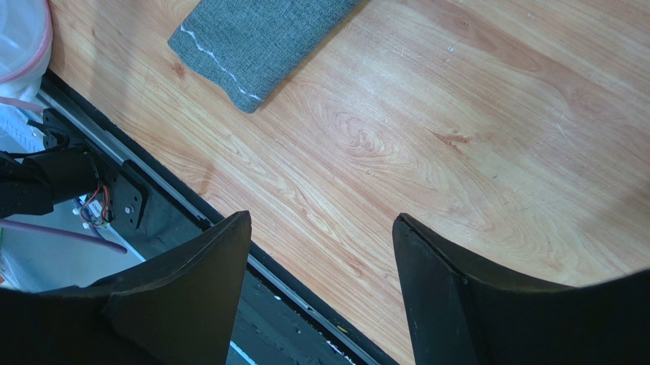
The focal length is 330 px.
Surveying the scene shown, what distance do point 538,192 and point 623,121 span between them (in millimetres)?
58

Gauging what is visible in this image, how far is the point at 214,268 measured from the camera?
10.2 cm

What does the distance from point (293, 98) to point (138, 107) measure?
205mm

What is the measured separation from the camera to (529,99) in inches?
7.85

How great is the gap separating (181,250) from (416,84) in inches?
7.45

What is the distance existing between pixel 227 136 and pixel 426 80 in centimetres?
19.1

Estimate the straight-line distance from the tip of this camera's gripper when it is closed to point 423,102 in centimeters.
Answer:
12.9

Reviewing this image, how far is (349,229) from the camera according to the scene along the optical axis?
0.29 metres

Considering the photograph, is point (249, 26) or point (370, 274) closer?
point (249, 26)

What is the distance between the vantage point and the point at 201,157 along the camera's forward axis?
0.34 meters

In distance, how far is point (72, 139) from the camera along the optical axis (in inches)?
16.78

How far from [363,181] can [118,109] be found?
0.31 m

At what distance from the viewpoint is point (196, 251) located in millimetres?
97

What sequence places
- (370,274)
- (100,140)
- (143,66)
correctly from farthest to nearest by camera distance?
(100,140)
(143,66)
(370,274)

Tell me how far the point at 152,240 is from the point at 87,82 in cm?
21.1

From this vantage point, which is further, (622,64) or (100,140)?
(100,140)

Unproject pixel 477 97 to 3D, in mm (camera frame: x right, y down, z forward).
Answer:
(102, -55, 212)

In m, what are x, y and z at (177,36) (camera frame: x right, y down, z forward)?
(-0.116, -0.117, 0.262)

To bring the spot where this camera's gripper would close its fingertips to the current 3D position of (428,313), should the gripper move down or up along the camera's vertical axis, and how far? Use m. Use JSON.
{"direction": "down", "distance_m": 0.022}

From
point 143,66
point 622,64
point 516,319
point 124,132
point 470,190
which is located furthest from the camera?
point 124,132

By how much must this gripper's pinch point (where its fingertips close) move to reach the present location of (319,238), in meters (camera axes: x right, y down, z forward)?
(0.000, 0.036, 0.158)

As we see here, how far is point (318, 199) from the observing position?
29.5 centimetres

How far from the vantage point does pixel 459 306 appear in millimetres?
75

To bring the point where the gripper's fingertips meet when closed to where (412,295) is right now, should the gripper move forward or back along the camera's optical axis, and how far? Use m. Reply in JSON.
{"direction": "back", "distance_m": 0.034}

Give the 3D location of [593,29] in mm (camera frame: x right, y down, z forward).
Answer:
(149, -83, 176)

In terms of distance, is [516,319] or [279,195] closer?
[516,319]

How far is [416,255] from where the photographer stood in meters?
0.11
